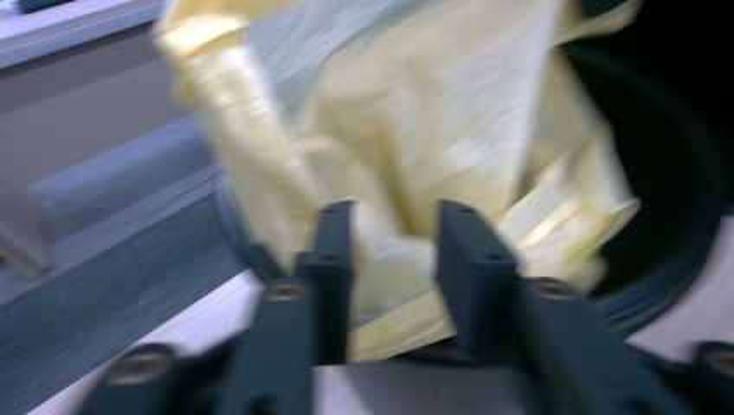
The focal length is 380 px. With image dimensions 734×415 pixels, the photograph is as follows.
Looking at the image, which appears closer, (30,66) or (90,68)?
(30,66)

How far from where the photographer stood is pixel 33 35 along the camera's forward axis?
3.557 ft

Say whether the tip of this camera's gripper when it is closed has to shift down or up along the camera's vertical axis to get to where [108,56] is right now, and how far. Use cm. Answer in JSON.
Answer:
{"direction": "up", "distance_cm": 50.6}

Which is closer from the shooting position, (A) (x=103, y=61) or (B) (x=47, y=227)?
(A) (x=103, y=61)

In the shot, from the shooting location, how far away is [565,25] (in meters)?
0.185

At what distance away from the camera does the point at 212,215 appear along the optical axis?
1518 mm

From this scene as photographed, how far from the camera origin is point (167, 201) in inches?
63.66

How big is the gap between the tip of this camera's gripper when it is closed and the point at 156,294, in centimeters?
139.1

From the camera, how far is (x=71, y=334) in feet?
3.913

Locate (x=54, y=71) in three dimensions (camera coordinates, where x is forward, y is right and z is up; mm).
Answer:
(1153, -965, 423)

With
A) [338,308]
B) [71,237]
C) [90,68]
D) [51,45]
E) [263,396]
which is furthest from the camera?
[71,237]

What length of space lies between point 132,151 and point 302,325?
2243mm

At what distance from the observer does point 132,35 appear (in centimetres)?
123.2

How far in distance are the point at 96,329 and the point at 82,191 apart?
2.792 ft

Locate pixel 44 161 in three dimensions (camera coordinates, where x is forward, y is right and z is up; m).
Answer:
(1.254, -1.085, 0.157)

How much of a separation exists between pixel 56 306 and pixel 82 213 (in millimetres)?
493

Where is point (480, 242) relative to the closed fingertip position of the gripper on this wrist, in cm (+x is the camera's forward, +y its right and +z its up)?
(-3.0, 1.6, 0.0)

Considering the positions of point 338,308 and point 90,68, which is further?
point 90,68

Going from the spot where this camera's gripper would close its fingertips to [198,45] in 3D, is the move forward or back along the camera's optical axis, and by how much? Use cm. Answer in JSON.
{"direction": "forward", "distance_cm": 4.0}

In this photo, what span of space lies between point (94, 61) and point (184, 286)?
789mm

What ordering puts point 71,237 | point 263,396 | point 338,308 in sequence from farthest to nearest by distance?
point 71,237, point 338,308, point 263,396

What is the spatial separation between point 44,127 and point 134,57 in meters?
0.360

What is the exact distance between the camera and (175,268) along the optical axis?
1339 millimetres

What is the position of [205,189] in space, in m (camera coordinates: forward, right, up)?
(1.644, -0.707, 0.083)

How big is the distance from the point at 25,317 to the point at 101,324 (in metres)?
0.302

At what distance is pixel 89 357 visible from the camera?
1131 mm

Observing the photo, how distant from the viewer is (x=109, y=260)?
1408mm
